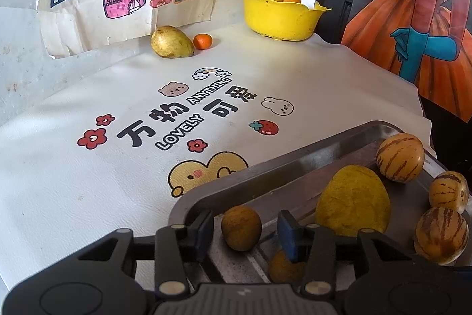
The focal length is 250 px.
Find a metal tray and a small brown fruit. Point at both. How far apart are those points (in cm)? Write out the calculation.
Metal tray: pixel (292, 180), depth ≈ 21.0 cm
Small brown fruit: pixel (241, 221), depth ≈ 15.0 cm
Difference across the image ≈ 4.6 cm
Depth difference = 21.0 - 15.0 = 6.0 cm
Distance = sqrt(difference across the image^2 + depth difference^2) = sqrt(4.6^2 + 6.0^2) = 7.6 cm
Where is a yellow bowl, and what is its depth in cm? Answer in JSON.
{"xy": [279, 20], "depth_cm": 45.8}
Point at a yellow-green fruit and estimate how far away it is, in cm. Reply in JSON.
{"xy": [353, 202], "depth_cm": 14.0}
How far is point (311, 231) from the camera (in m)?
0.099
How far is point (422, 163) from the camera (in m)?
0.201
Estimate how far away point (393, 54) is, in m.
0.694
